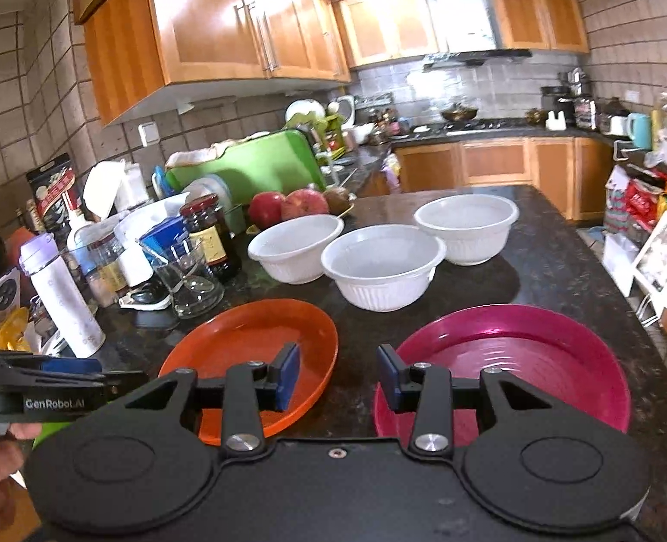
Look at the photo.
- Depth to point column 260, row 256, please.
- 368 millimetres.
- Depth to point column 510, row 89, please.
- 2196 millimetres.
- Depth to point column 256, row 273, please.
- 469 millimetres.
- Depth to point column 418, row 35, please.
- 1975 millimetres.
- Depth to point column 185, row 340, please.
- 317 millimetres.
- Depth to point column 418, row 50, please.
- 2045 millimetres.
